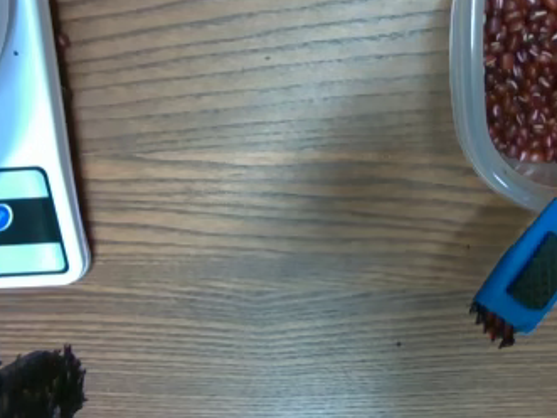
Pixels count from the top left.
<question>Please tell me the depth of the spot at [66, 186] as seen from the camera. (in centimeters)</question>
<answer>27.4 centimeters</answer>
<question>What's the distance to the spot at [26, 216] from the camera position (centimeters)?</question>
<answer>28.0 centimeters</answer>
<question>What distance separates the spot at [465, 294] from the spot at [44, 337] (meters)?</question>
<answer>0.226 meters</answer>
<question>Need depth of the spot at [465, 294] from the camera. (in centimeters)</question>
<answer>27.3 centimeters</answer>
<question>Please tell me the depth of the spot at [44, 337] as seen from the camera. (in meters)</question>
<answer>0.316 meters</answer>
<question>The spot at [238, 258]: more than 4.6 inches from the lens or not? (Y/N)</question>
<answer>Y</answer>
